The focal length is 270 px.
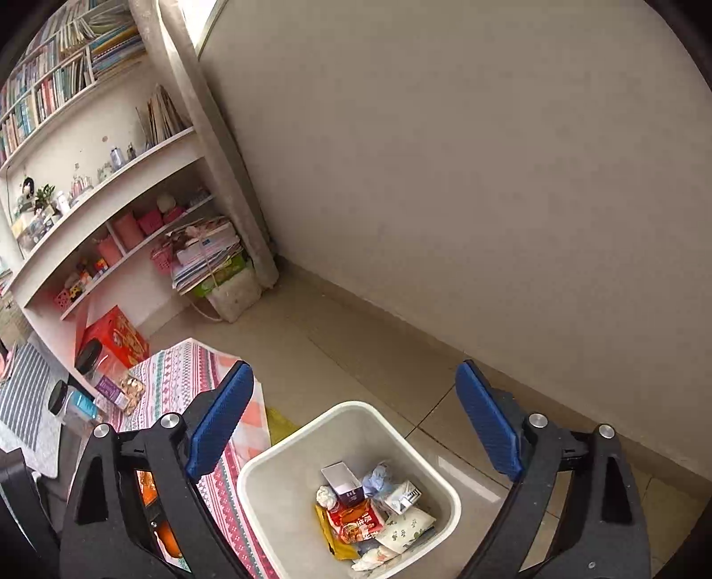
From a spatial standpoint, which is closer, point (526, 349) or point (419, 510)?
point (419, 510)

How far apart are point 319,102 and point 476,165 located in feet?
1.091

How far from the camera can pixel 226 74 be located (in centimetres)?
59.4

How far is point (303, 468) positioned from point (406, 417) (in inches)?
11.16

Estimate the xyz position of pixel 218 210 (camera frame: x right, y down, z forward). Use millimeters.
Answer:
(-598, -348, 1045)

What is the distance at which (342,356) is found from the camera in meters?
0.744

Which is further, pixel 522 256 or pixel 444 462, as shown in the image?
pixel 444 462

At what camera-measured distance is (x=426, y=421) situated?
1.750 feet

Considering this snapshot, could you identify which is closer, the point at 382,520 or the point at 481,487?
the point at 382,520

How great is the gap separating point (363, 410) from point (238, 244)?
2.788 feet

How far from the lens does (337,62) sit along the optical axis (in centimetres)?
34.2

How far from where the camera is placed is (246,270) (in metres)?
1.007

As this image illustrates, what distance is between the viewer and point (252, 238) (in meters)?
0.959

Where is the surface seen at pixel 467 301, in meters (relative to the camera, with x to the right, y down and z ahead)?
(0.198, 0.019, 0.463)

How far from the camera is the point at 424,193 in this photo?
40.4 cm

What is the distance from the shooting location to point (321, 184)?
0.607 metres

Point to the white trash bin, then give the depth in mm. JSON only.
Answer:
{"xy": [266, 511], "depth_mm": 266}

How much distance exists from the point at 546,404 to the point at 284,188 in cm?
86.7
